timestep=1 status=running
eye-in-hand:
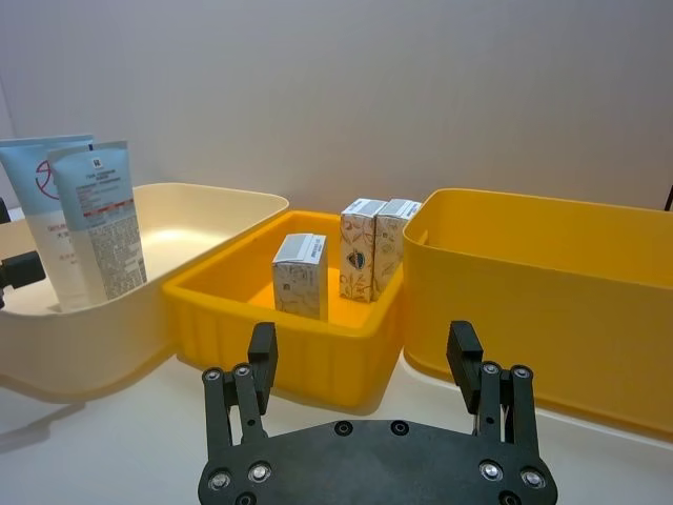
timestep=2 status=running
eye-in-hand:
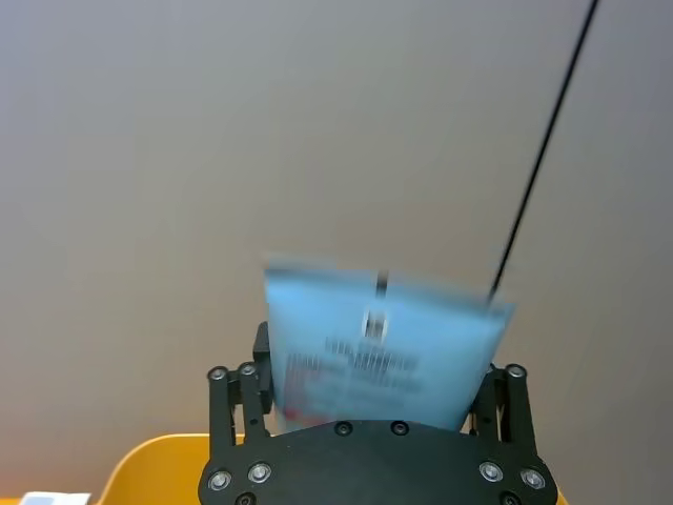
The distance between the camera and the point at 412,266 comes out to 10 in.
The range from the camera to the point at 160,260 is 9 in.
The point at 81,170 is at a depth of 8 in.
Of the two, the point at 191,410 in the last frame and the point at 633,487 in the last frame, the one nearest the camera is the point at 191,410 in the last frame.
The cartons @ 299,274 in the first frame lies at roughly 12 in from the camera.
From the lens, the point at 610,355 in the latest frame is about 11 in away.
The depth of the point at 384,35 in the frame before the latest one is 18 in.
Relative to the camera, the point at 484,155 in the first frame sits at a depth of 18 in.
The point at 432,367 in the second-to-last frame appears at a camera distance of 14 in.
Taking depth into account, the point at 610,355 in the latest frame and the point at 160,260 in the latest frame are 12 in apart.
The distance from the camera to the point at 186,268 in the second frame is 9 in.
